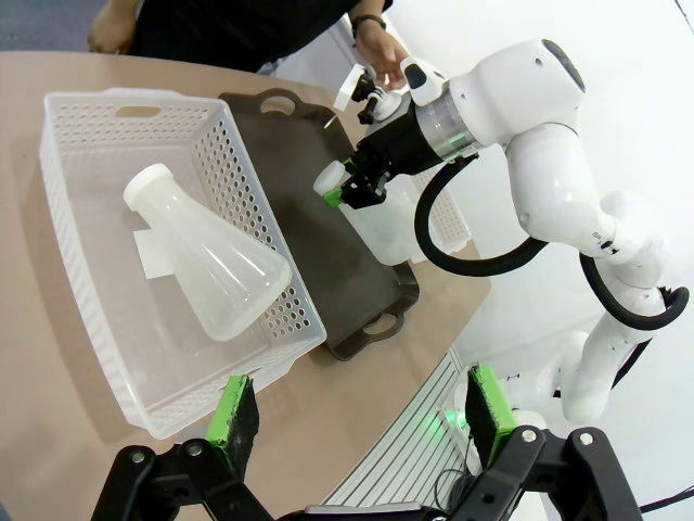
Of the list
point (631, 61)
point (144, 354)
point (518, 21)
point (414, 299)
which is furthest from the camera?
point (518, 21)

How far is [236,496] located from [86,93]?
34.1 centimetres

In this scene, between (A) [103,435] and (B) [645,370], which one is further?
(B) [645,370]

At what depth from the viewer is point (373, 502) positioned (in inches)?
25.00

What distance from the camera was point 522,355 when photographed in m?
1.63

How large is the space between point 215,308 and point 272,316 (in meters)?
0.10

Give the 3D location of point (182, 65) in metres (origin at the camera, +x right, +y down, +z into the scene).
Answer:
(-0.242, -0.301, 0.458)

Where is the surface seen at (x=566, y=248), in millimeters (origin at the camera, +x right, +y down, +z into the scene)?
(878, -130, 1456)

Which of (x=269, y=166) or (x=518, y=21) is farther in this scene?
(x=518, y=21)

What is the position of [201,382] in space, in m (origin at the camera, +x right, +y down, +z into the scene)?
(-0.149, 0.100, 0.353)

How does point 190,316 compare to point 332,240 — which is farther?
point 332,240

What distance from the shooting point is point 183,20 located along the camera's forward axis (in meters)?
0.48

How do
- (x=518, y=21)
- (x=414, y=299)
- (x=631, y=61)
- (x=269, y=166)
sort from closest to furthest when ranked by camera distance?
1. (x=269, y=166)
2. (x=414, y=299)
3. (x=631, y=61)
4. (x=518, y=21)

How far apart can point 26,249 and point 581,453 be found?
1.255 ft

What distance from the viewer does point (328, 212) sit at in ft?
2.01

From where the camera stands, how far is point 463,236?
88.1 cm

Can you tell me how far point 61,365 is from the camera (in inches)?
9.79

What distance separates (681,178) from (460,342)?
125.6 centimetres

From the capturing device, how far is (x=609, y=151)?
128.2 cm

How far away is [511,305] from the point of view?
5.359 ft

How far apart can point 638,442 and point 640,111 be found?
4.652ft

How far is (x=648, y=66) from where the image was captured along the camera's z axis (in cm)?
109.2

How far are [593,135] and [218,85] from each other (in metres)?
1.45
